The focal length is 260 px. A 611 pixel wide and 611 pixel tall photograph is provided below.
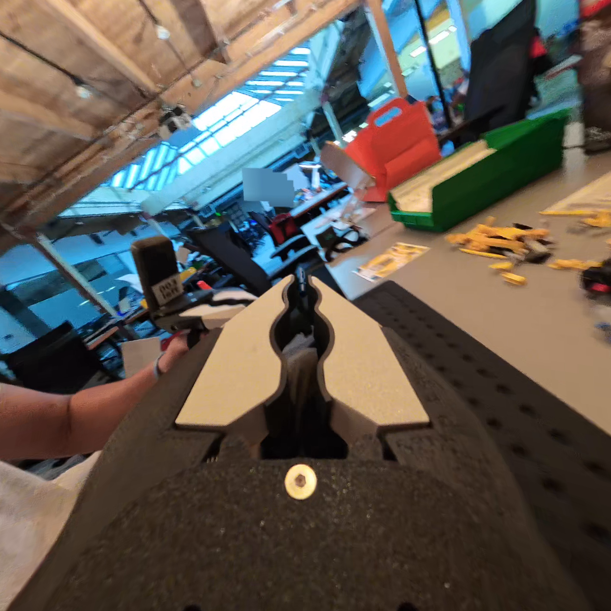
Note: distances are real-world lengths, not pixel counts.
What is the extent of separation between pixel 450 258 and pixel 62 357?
6.681 ft

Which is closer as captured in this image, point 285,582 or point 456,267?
point 285,582

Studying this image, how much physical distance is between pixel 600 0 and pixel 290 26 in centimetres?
551.0

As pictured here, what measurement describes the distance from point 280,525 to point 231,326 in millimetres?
64

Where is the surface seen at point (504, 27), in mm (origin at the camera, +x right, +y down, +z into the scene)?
(794, -1113, 1025)

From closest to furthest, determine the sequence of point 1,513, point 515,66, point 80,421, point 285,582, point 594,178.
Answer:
point 285,582
point 1,513
point 80,421
point 594,178
point 515,66

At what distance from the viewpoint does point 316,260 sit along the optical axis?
3.107 feet

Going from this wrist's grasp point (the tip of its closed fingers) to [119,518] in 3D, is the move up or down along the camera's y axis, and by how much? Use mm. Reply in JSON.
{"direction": "down", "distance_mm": 52}

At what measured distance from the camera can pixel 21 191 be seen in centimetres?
452.8

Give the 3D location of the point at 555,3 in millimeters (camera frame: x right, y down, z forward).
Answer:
(3053, -3686, 3127)

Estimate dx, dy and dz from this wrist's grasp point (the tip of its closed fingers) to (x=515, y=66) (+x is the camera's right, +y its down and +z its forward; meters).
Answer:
(0.819, -0.917, 0.849)

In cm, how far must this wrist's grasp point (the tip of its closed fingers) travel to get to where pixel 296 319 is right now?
14.1

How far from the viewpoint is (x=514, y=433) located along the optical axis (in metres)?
0.169

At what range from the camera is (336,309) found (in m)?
0.105

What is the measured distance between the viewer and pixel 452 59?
4.728 meters

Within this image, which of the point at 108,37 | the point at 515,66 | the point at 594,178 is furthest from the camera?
the point at 108,37

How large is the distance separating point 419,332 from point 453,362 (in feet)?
0.203

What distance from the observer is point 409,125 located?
0.967m

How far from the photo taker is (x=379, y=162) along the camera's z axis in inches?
39.18

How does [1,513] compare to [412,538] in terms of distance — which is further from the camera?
[1,513]

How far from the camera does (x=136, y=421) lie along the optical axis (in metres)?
0.065

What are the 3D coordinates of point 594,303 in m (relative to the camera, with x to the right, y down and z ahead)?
(0.270, -0.002, 0.240)

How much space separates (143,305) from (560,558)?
143.13 inches

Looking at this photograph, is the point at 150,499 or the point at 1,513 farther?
the point at 1,513

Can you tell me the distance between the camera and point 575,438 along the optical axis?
0.152 m

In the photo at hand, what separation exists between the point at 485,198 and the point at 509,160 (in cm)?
7.1

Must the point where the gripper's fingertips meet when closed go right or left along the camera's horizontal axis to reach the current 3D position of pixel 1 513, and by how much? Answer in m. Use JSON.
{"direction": "left", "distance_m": 0.238}
